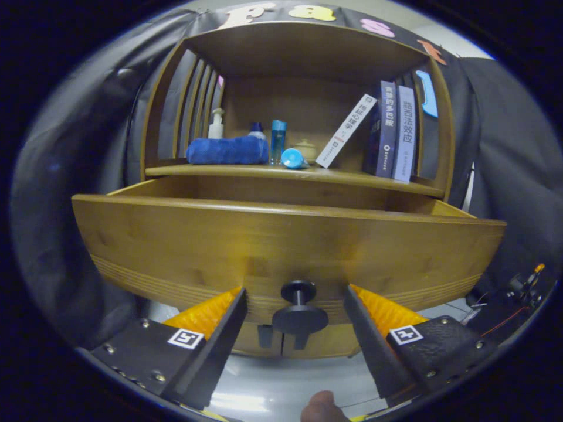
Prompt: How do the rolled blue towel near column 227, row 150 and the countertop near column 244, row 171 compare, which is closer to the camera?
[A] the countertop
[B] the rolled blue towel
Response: A

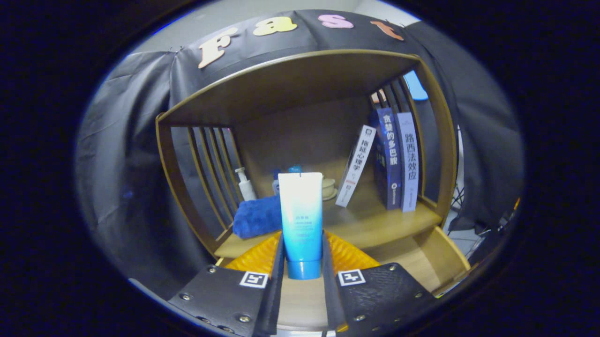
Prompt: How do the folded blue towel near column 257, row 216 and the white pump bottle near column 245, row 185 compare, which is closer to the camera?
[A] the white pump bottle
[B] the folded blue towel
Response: B

